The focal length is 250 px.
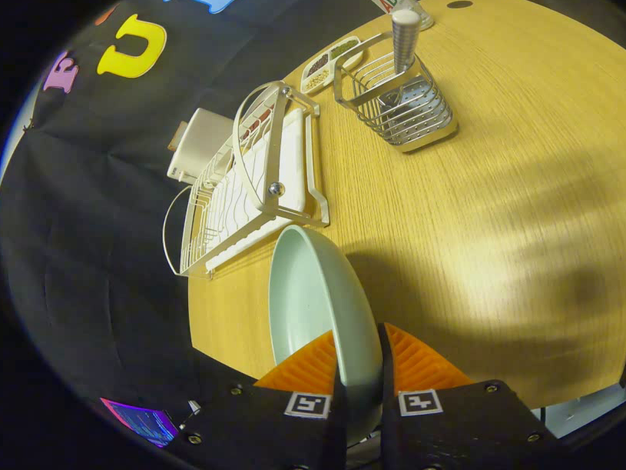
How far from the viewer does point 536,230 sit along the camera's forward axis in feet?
0.41

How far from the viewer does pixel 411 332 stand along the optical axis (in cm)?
18.3

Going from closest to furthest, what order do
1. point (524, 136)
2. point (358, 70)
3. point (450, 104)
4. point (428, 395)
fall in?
point (428, 395), point (524, 136), point (450, 104), point (358, 70)

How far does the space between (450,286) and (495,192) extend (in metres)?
0.09

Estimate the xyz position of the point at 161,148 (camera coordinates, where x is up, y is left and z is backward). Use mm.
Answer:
(392, 661, -860)

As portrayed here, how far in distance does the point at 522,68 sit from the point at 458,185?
188 mm

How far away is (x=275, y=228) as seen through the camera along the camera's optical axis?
1.135 ft

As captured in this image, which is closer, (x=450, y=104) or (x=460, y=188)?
(x=460, y=188)

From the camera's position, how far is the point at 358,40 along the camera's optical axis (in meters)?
0.35

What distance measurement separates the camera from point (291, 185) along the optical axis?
339 millimetres

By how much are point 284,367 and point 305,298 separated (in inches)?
5.42

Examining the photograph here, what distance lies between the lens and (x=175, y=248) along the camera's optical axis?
39.78 inches

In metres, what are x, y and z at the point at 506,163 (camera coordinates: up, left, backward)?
(0.067, -0.151, -0.150)

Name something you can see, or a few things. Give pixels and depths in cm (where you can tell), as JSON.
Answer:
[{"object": "white box", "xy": [200, 143], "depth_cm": 55.7}, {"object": "pale green plate", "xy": [313, 303]}, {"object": "white wire dish rack", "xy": [251, 181]}, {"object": "metal wire basket", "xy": [398, 103]}, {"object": "wooden table", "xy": [544, 195], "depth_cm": 12.2}, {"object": "thick silver handle", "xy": [405, 38]}]

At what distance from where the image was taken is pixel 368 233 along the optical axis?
0.800 feet

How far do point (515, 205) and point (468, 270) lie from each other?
0.224 feet

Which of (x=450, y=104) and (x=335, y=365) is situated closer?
(x=335, y=365)

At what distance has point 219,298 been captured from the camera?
0.51m
